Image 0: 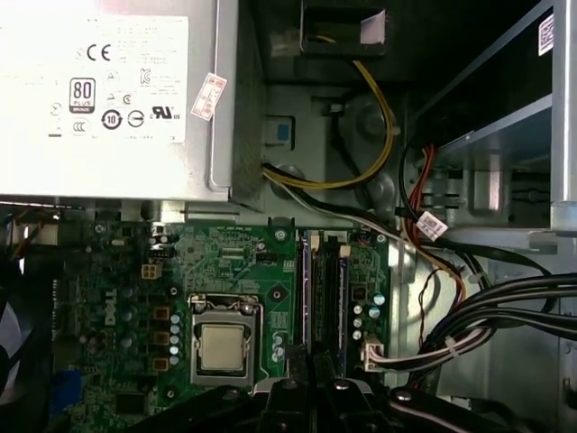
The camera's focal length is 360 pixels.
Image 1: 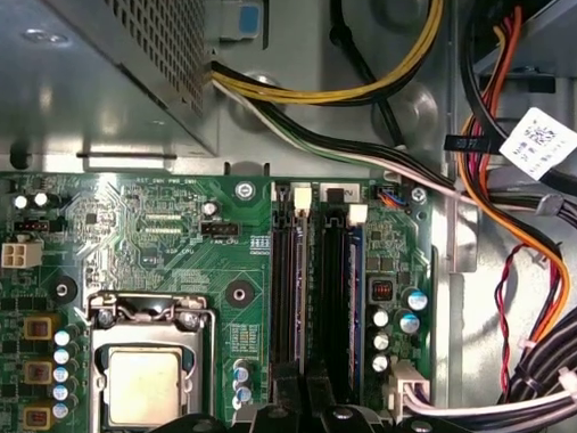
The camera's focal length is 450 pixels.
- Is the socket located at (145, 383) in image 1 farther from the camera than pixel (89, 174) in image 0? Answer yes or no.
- Yes
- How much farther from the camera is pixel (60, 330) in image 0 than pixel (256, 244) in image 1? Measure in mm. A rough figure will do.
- 67 millimetres
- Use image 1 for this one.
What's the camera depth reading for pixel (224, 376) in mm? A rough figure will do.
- 188 millimetres
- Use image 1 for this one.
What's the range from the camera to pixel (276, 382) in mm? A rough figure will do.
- 146 millimetres
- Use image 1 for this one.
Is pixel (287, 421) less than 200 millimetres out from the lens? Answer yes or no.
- Yes
